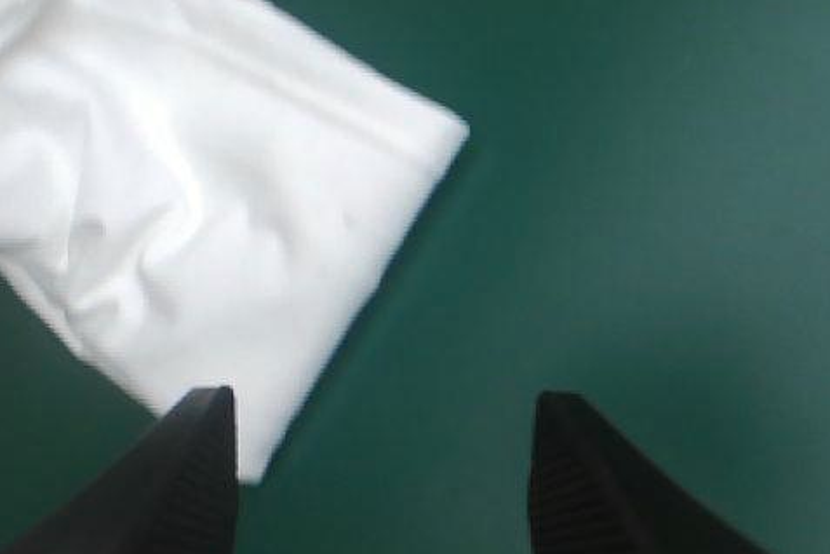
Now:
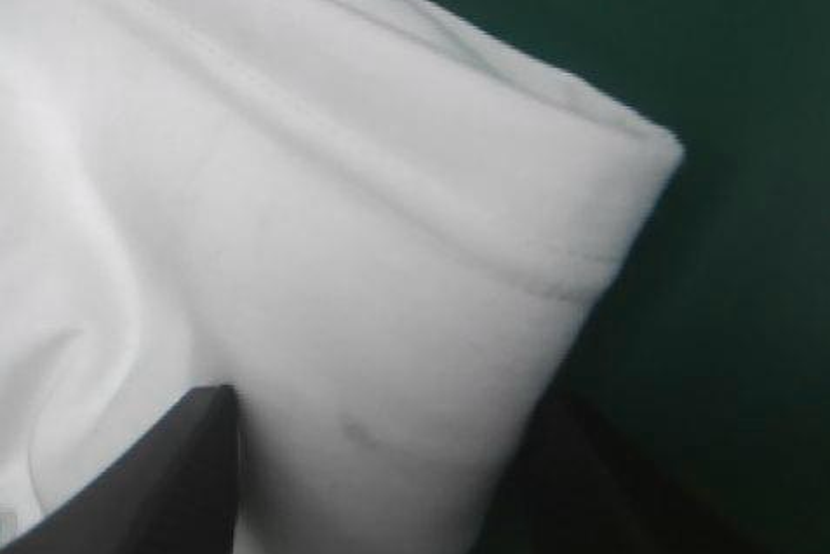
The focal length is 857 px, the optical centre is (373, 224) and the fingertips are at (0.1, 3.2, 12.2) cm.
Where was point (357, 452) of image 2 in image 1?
[348, 227]
